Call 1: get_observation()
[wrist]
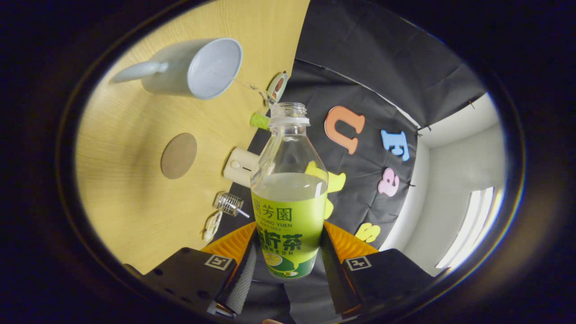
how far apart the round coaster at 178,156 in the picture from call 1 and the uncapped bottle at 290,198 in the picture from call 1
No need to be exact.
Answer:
12 inches.
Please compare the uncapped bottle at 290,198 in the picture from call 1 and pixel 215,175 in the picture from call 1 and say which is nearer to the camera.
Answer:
The uncapped bottle at 290,198 in the picture from call 1.
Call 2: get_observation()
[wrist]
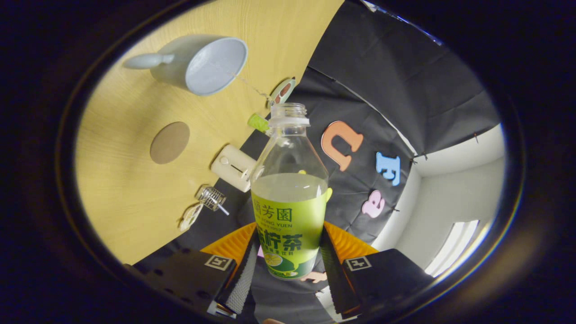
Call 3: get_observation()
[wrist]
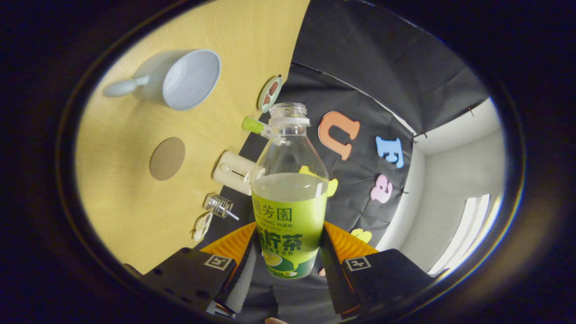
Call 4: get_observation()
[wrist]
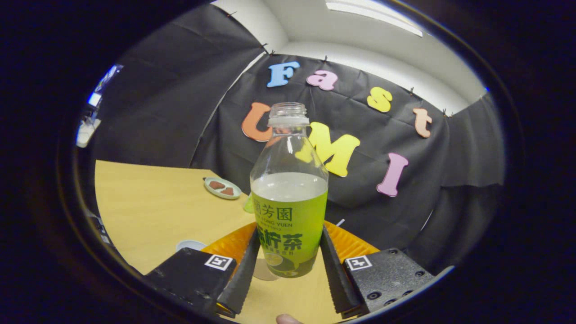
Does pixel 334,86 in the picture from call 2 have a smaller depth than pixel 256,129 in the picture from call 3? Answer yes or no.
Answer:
No.
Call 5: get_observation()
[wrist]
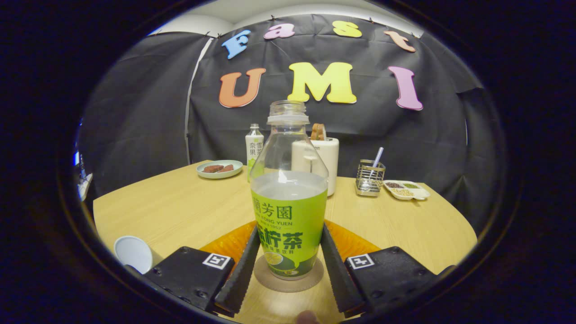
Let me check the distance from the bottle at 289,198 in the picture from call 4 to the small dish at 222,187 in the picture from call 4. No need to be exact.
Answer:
29 inches.
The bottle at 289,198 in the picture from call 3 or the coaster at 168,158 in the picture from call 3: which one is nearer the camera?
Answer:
The bottle.
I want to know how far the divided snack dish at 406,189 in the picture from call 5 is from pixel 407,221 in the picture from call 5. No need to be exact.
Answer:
7 inches.
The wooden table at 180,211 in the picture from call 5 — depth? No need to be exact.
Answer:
10 inches.
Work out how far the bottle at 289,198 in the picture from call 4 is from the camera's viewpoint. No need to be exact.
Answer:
4 inches.
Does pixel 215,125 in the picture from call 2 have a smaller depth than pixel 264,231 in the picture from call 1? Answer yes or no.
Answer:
No.
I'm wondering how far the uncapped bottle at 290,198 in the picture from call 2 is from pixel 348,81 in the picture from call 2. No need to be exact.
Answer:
46 inches.
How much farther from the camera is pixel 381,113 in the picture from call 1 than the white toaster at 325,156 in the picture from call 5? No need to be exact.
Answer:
23 inches.
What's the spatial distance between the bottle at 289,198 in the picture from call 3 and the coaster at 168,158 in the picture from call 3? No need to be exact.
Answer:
13 inches.
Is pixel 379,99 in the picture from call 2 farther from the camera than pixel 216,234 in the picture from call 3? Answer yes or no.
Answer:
Yes.
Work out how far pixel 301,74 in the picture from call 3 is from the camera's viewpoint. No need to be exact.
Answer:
34 inches.
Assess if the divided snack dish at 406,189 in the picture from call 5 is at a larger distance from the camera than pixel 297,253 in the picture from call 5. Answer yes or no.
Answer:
Yes.
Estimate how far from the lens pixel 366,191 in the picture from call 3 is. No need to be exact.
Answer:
37 inches.
